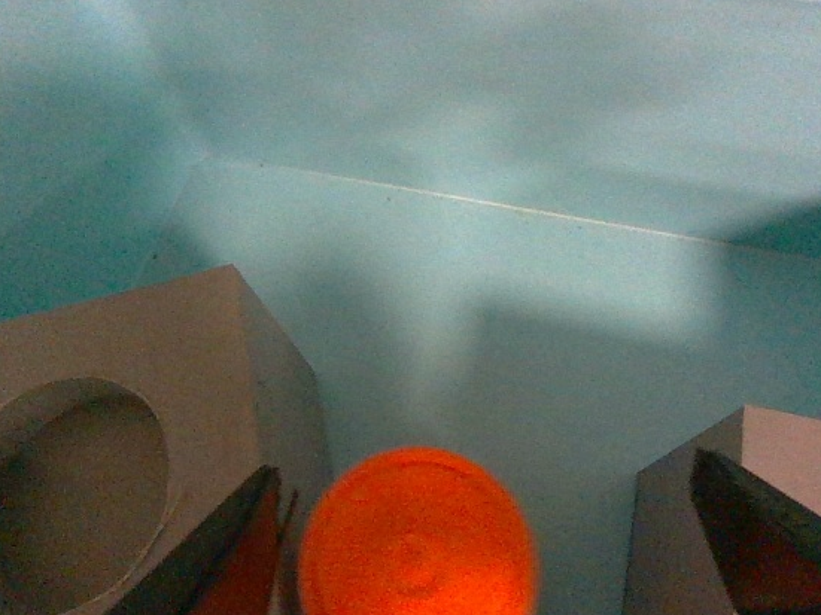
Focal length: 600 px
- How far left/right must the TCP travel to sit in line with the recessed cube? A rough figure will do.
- 84 millimeters to the left
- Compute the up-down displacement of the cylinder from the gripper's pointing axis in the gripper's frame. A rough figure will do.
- 21 millimeters down
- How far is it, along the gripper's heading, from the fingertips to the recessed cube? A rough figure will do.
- 30 millimeters
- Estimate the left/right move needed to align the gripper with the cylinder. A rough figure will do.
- 7 millimeters to the left
